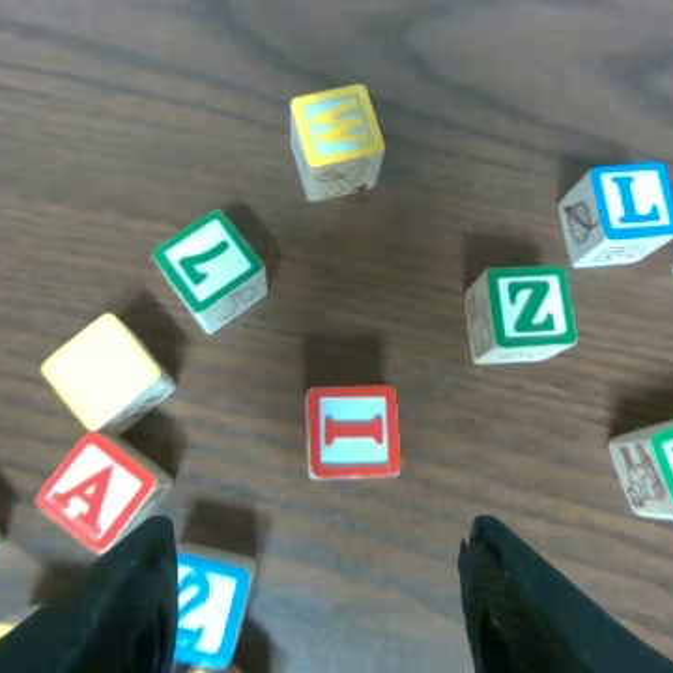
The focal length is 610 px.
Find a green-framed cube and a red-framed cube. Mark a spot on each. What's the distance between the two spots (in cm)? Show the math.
Green-framed cube: pixel (208, 262), depth ≈ 21.6 cm
Red-framed cube: pixel (354, 438), depth ≈ 20.3 cm
Gap across the image ≈ 7.9 cm
Depth gap = 21.6 − 20.3 = 1.3 cm
Straight-line distance = √(gap across the image² + depth gap²) = √(7.9² + 1.3²) = 8.0 cm
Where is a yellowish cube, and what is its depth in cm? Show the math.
Location: (337, 141)
Opposite edges: (326, 92), (348, 193)
Size in the image = √((348 − 326)² + (193 − 92)²) = 103 px
True size ≈ 4.0 cm
Depth = focal length × true size ÷ size in the image = 610 × 4.0 ÷ 103 = 23.7 cm
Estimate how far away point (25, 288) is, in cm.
24.2
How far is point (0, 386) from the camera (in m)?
0.233
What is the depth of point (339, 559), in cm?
22.3
